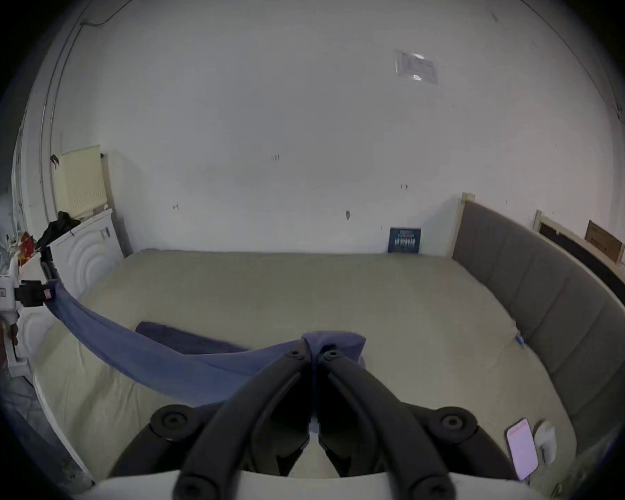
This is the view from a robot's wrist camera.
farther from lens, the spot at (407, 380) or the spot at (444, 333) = the spot at (444, 333)
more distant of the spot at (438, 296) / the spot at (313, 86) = the spot at (313, 86)
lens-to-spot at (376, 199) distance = 89.4 cm
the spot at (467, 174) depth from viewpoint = 78.1 cm
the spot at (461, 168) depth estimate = 77.4 cm
